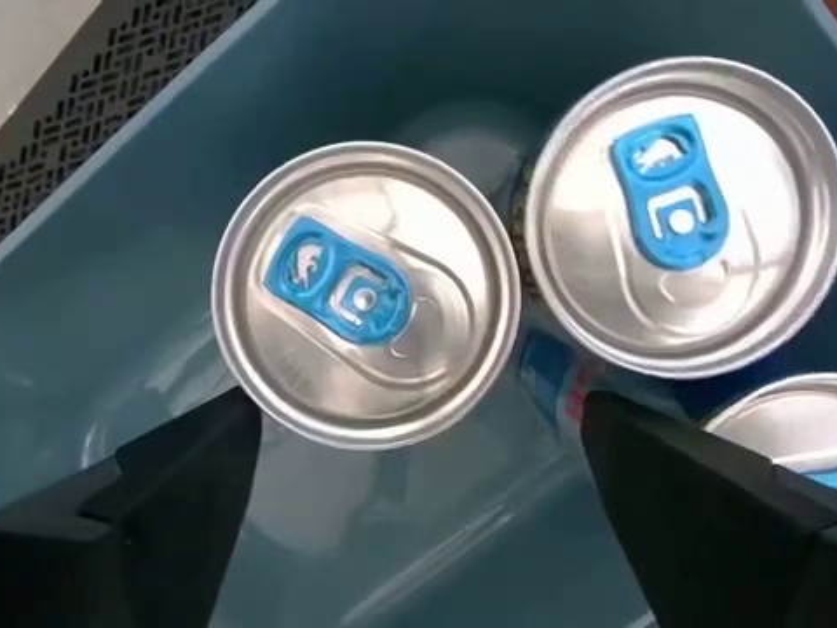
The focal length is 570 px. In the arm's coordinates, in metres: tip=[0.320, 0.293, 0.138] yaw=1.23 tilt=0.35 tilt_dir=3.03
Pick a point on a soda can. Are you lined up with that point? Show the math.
Soda can: pixel (365, 276)
Where the gripper would land: (425, 418)
Error right in the picture ≈ -0.009 m
Error up in the picture ≈ 0.026 m
Picture right, in the arm's axes = (cos(yaw), sin(yaw)) = (cos(1.23), sin(1.23)) = (0.334, 0.942)
Picture up, in the arm's axes = (-sin(yaw), cos(yaw)) = (-0.942, 0.334)
Move = error right · picture right + error up · picture up = -0.009 · (0.334, 0.942) + 0.026 · (-0.942, 0.334) = (-0.027, 0.000) m
Goal = tip + move = (0.320, 0.293) + (-0.027, 0.000) = (0.293, 0.293) m
Length of the move = √((-0.027)² + 0.000²) = 0.027 m
Lined up (within 0.02 m)? 0.027 ≥ 0.02, so no
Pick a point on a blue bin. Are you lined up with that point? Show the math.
Blue bin: pixel (443, 532)
Where the gripper would land: (425, 418)
Error right in the picture ≈ 0.008 m
Error up in the picture ≈ -0.074 m
Picture right, in the arm's axes = (cos(yaw), sin(yaw)) = (cos(1.23), sin(1.23)) = (0.334, 0.942)
Picture up, in the arm's axes = (-sin(yaw), cos(yaw)) = (-0.942, 0.334)
Move = error right · picture right + error up · picture up = 0.008 · (0.334, 0.942) + (-0.074) · (-0.942, 0.334) = (0.072, -0.017) m
Goal = tip + move = (0.320, 0.293) + (0.072, -0.017) = (0.392, 0.276) m
Length of the move = √(0.072² + (-0.017)²) = 0.074 m
Lined up (within 0.02 m)? 0.074 ≥ 0.02, so no
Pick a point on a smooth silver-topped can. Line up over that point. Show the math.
Smooth silver-topped can: pixel (687, 208)
Where the gripper would land: (425, 418)
Error right in the picture ≈ 0.042 m
Error up in the picture ≈ 0.037 m
Picture right, in the arm's axes = (cos(yaw), sin(yaw)) = (cos(1.23), sin(1.23)) = (0.334, 0.942)
Picture up, in the arm's axes = (-sin(yaw), cos(yaw)) = (-0.942, 0.334)
Move = error right · picture right + error up · picture up = 0.042 · (0.334, 0.942) + 0.037 · (-0.942, 0.334) = (-0.021, 0.052) m
Goal = tip + move = (0.320, 0.293) + (-0.021, 0.052) = (0.299, 0.345) m
Length of the move = √((-0.021)² + 0.052²) = 0.056 m
Lined up to begin with (within 0.02 m)? 0.056 ≥ 0.02, so no
